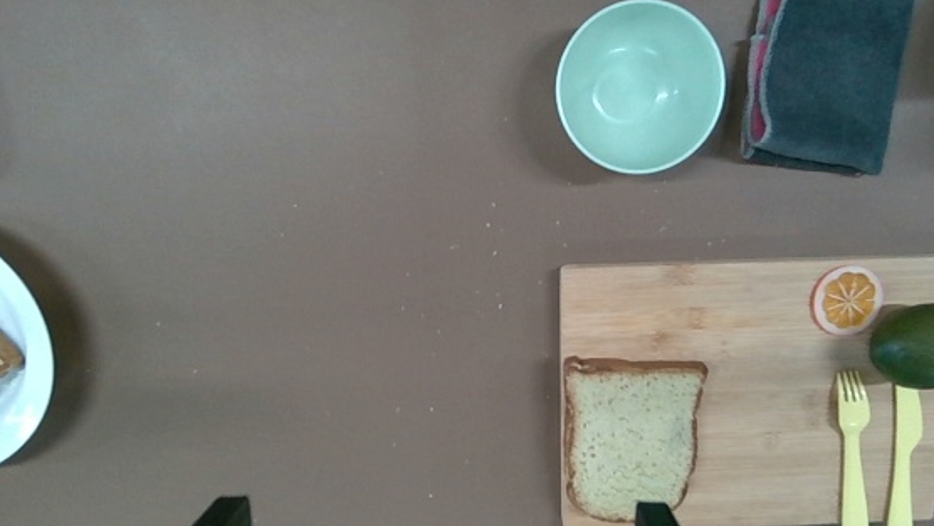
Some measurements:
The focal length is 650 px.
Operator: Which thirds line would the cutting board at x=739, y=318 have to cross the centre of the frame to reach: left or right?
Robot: left
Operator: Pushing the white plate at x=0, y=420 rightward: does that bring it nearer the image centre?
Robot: yes
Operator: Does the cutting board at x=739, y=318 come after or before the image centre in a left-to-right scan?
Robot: after
